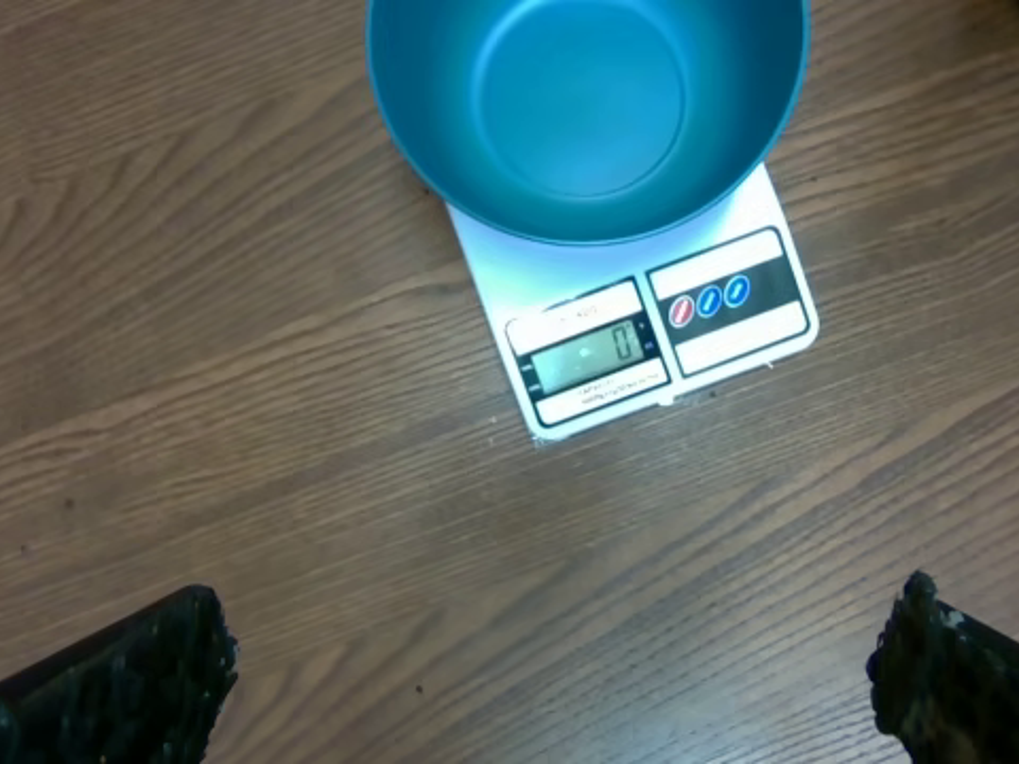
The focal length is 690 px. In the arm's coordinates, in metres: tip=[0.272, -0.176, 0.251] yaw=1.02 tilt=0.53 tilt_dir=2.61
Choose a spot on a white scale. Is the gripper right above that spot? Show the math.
White scale: pixel (633, 321)
Spot straight below the gripper: (569, 486)
Error right in the image ≈ 0.031 m
Error up in the image ≈ 0.081 m
Image right, in the arm's axes = (cos(yaw), sin(yaw)) = (cos(1.02), sin(1.02)) = (0.523, 0.852)
Image up, in the arm's axes = (-sin(yaw), cos(yaw)) = (-0.852, 0.523)
Move = error right * image right + error up * image up = 0.031 * (0.523, 0.852) + 0.081 * (-0.852, 0.523) = (-0.053, 0.069) m
Goal = tip + move = (0.272, -0.176) + (-0.053, 0.069) = (0.219, -0.107) m
Length of the move = sqrt((-0.053)^2 + 0.069^2) = 0.087 m
Lined up (within 0.02 m)? 0.087 >= 0.02, so no
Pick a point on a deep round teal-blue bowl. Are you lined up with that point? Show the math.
Deep round teal-blue bowl: pixel (586, 115)
Spot straight below the gripper: (569, 486)
Error right in the image ≈ 0.008 m
Error up in the image ≈ 0.178 m
Image right, in the arm's axes = (cos(yaw), sin(yaw)) = (cos(1.02), sin(1.02)) = (0.523, 0.852)
Image up, in the arm's axes = (-sin(yaw), cos(yaw)) = (-0.852, 0.523)
Move = error right * image right + error up * image up = 0.008 * (0.523, 0.852) + 0.178 * (-0.852, 0.523) = (-0.147, 0.100) m
Goal = tip + move = (0.272, -0.176) + (-0.147, 0.100) = (0.125, -0.076) m
Length of the move = sqrt((-0.147)^2 + 0.100^2) = 0.178 m
Lined up (within 0.02 m)? 0.178 >= 0.02, so no
